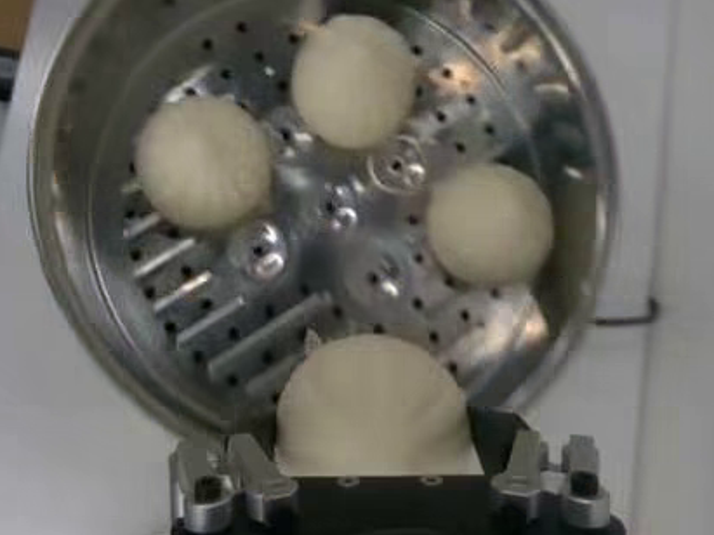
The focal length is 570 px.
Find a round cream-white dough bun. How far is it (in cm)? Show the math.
Location: (355, 63)
Opposite edges: (353, 16), (353, 148)
Size in pixels = 148 - 16 = 132 px
Real size: about 7.3 cm
Depth = focal length * real size / size in pixels = 570 * 7.3 / 132 = 31.5 cm
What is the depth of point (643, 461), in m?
0.511
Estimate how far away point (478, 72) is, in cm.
35.5
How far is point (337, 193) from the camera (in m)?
0.347
